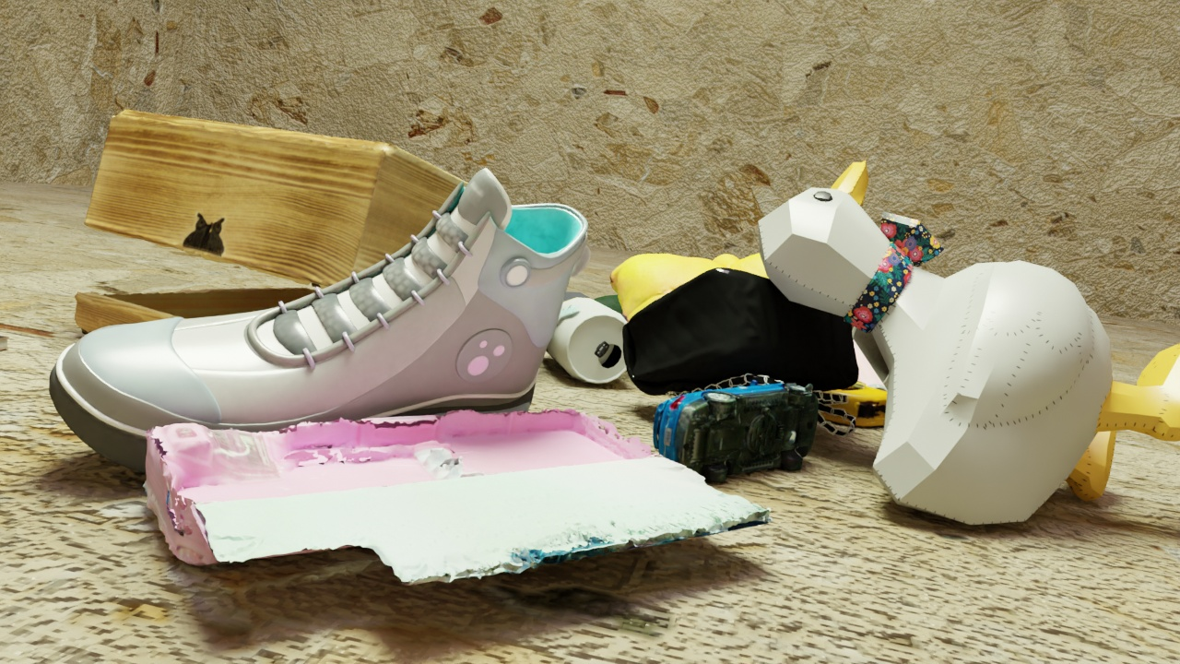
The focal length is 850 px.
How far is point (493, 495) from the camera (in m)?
0.346
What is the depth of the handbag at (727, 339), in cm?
62.0
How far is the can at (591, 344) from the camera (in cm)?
72.6
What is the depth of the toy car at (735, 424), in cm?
51.0
